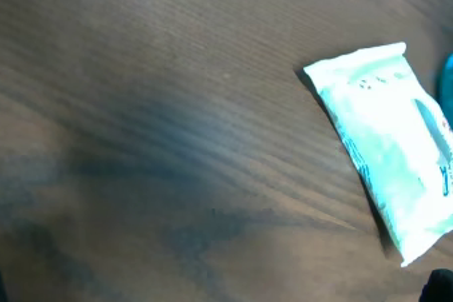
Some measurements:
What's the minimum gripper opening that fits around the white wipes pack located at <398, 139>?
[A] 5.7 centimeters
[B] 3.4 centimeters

[A] 5.7 centimeters

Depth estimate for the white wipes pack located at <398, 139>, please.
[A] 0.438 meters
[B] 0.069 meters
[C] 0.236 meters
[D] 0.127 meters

[C] 0.236 meters

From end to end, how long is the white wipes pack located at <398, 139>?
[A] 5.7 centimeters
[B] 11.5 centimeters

[B] 11.5 centimeters

